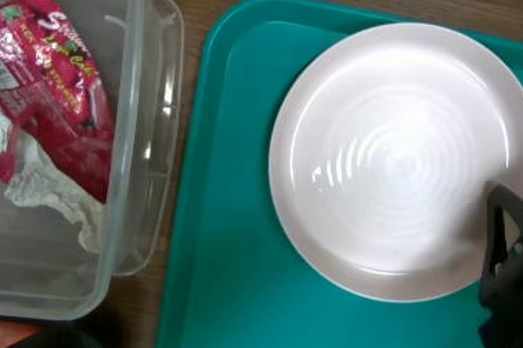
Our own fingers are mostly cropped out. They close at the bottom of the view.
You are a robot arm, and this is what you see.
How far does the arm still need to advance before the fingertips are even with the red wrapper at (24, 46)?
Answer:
Still 20.9 centimetres.
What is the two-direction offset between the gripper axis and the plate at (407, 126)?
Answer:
Move 7.5 centimetres to the right and 2.7 centimetres down.
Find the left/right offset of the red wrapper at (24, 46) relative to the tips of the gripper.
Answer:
Roughly 16.7 centimetres to the left.
